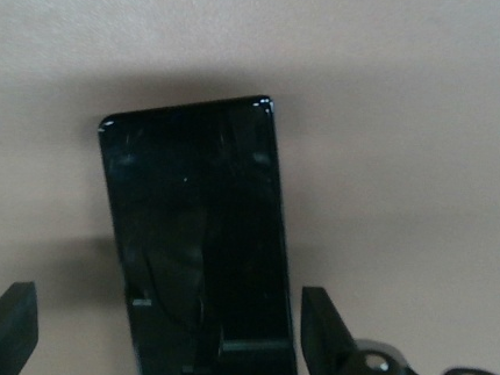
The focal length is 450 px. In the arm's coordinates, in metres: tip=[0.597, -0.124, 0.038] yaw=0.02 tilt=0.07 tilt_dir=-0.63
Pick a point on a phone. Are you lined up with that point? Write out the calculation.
Phone: at (194, 224)
Spot straight below the gripper: (173, 268)
Error right in the image ~ 0.009 m
Error up in the image ~ 0.019 m
Image right, in the arm's axes = (cos(yaw), sin(yaw)) = (cos(0.02), sin(0.02)) = (1.000, 0.020)
Image up, in the arm's axes = (-sin(yaw), cos(yaw)) = (-0.020, 1.000)
Move = error right * image right + error up * image up = 0.009 * (1.000, 0.020) + 0.019 * (-0.020, 1.000) = (0.009, 0.019) m
Goal = tip + move = (0.597, -0.124) + (0.009, 0.019) = (0.606, -0.105) m
Distance to move = sqrt(0.009**2 + 0.019**2) = 0.021 m
Lined up (within 0.02 m)? 0.021 >= 0.02, so no
